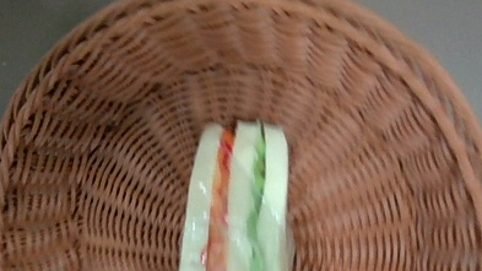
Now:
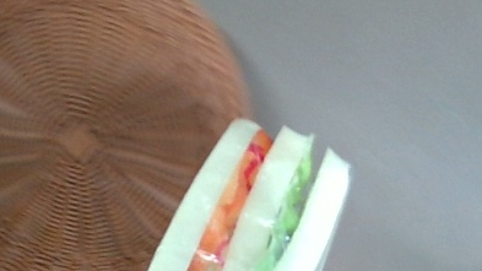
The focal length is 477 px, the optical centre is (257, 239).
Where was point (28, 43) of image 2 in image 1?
[207, 104]
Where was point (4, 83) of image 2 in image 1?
[158, 147]
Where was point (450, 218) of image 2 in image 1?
out of view
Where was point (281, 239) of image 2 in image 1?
moved
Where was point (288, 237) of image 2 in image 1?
moved
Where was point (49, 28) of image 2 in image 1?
[242, 92]
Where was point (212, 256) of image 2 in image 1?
moved
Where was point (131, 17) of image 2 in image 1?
[363, 108]
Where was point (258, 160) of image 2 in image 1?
moved
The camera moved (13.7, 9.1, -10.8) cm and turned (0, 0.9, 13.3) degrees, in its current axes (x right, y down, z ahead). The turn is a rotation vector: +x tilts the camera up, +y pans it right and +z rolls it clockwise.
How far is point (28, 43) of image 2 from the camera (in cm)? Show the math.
In image 1: (207, 104)
Lens distortion: small
Without the rotation = (207, 104) rotated by (0, -0.9, -13.3) degrees = (170, 120)
Parallax in x = 170 - 28 = 142 px
Pixels from centre = 170 - 257 = -87 px
Depth = (focal length * move right - pixels from centre * move ahead) / parallax = (477 * 13.7 - (-87) * (-10.8)) / 142 = (6534.9 - 939.6) / 142 = 5595.3 / 142 = 39.4 cm
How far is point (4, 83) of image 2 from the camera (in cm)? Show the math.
In image 1: (158, 147)
Lens distortion: small
Without the rotation = (158, 147) rotated by (0, -0.9, -13.3) degrees = (132, 173)
Parallax in x = 132 - 4 = 128 px
Pixels from centre = 132 - 257 = -125 px
Depth = (focal length * move right - pixels from centre * move ahead) / parallax = (477 * 13.7 - (-125) * (-10.8)) / 128 = (6534.9 - 1350) / 128 = 5184.9 / 128 = 40.5 cm
